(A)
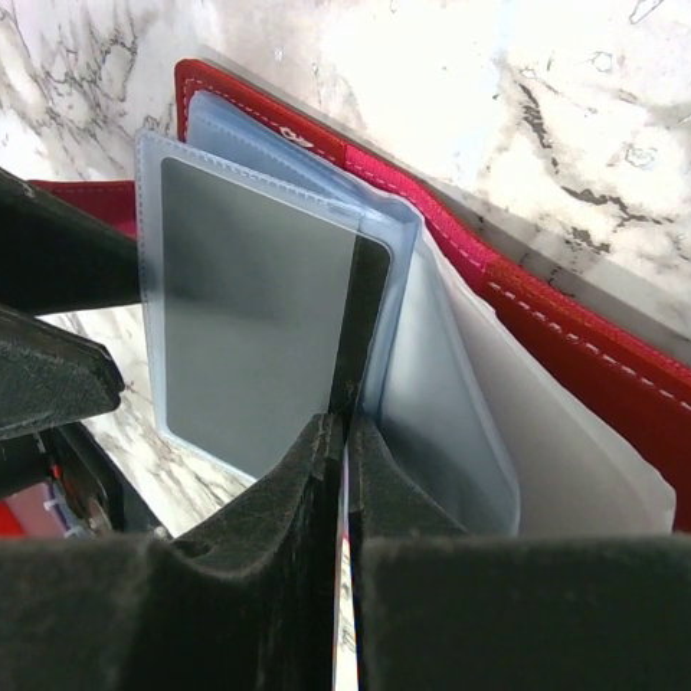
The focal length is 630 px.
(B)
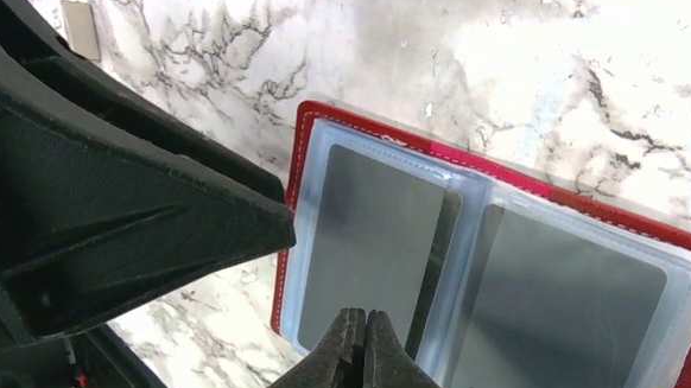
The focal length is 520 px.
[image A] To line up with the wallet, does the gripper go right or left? right
